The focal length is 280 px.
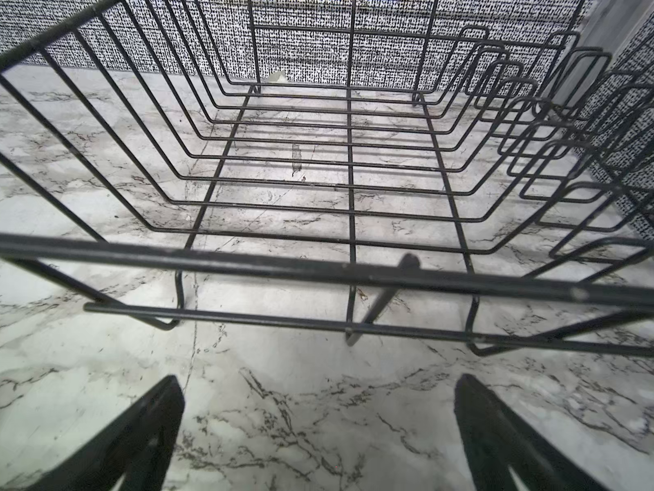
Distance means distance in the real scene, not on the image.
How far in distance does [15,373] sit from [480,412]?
232 millimetres

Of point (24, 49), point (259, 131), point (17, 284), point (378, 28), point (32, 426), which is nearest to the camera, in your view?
point (24, 49)

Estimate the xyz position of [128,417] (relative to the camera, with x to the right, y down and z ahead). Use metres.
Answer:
(-0.053, 0.043, 0.073)

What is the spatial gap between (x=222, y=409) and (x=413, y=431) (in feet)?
0.335

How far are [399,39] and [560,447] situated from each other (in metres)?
0.405

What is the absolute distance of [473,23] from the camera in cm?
33.9

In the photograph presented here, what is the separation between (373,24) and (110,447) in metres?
0.431

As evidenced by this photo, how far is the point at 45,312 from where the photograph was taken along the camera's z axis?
6.66 inches

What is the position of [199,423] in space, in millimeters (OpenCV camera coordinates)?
(-67, 87, 144)

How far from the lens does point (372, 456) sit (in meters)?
0.142

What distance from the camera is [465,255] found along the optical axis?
0.697 feet

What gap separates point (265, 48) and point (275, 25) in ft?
0.099

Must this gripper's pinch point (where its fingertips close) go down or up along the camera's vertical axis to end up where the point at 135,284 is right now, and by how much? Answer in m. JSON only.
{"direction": "up", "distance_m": 0.022}

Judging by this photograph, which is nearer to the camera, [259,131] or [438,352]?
[438,352]

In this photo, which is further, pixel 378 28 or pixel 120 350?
pixel 378 28

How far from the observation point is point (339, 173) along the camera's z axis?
25.6 cm

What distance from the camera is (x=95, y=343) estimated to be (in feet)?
0.530

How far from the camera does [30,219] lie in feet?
0.684

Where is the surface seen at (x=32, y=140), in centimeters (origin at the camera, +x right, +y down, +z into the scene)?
(-29.8, -10.0, 26.2)

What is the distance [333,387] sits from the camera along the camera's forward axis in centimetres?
15.8

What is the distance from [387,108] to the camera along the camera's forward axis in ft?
1.070

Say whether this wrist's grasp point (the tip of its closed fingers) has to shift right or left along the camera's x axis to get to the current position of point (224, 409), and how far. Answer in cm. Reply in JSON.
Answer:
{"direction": "left", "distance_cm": 5.0}

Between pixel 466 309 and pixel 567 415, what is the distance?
0.222 feet

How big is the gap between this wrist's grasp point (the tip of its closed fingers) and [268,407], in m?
0.070

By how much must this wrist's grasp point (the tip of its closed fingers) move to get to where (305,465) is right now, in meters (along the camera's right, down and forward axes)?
(-0.006, 0.054, 0.042)

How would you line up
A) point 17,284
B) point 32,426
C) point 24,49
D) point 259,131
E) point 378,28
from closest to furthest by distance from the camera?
point 24,49 → point 32,426 → point 17,284 → point 259,131 → point 378,28
